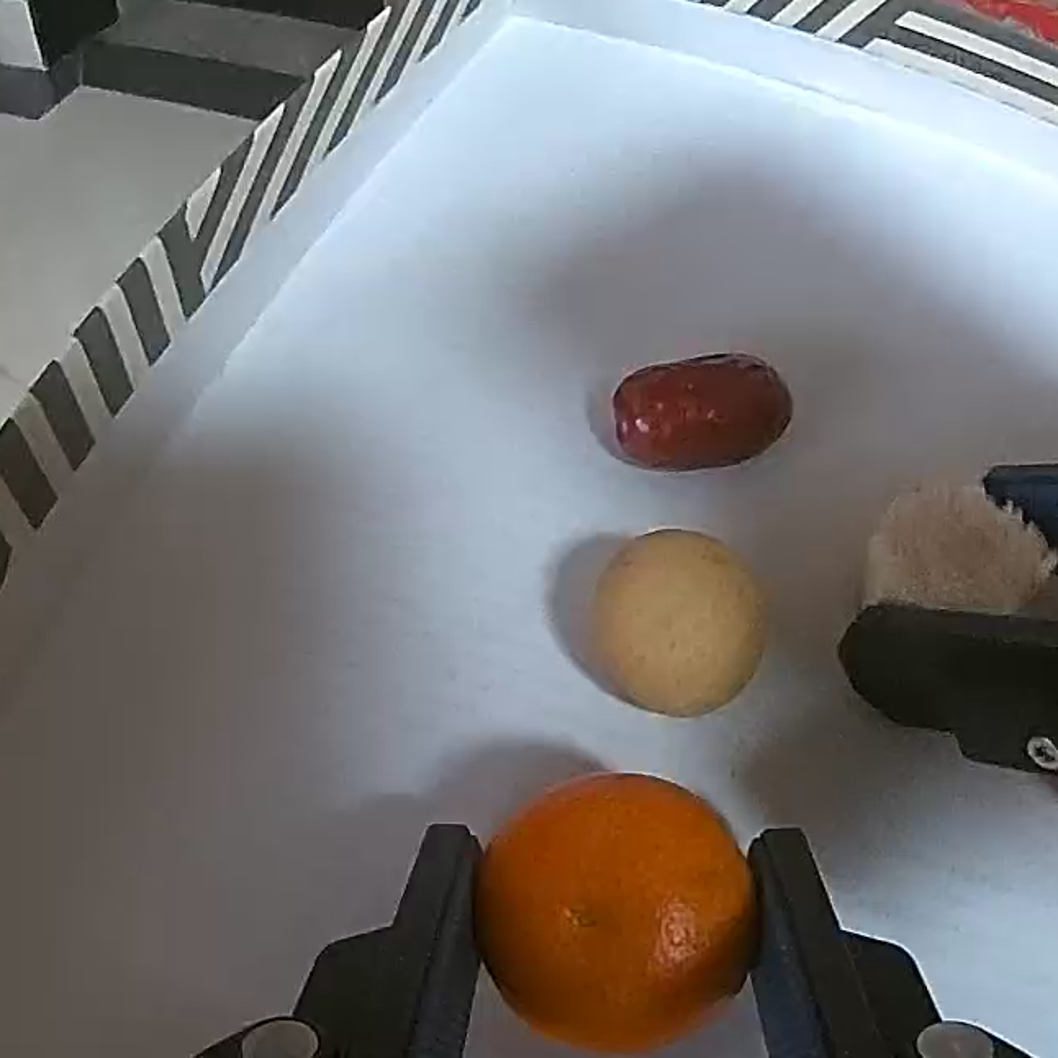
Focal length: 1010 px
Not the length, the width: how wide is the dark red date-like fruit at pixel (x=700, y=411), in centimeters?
1.8 centimeters
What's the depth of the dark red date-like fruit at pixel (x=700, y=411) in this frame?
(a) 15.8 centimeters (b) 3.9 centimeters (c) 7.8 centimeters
(a) 15.8 centimeters
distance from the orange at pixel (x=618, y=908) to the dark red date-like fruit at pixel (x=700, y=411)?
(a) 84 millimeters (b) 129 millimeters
(a) 84 millimeters
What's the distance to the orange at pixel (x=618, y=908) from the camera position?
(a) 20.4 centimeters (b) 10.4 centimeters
(b) 10.4 centimeters
